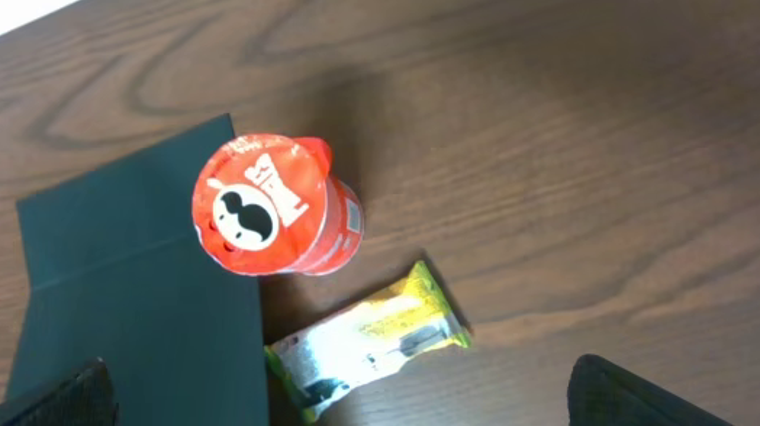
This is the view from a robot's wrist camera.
What distance along the pointing axis separates the jaws from the can near (277, 218)? Answer in cm. Answer in JSON.
Answer:
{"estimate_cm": 13.6}
sideways offset the yellow-green snack packet near (358, 345) vs gripper
Answer in cm. Answer in JSON. Use signs: + is right.
Answer:
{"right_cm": 1.4}
Looking at the image, does the can near (277, 218) sit to the right of the end effector? Answer in JSON.
Answer:
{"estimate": false}
What is the forward (approach-axis) distance from the jaw tips to the yellow-green snack packet near (358, 345)? Answer in cm. Answer in JSON.
Answer:
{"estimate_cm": 15.6}
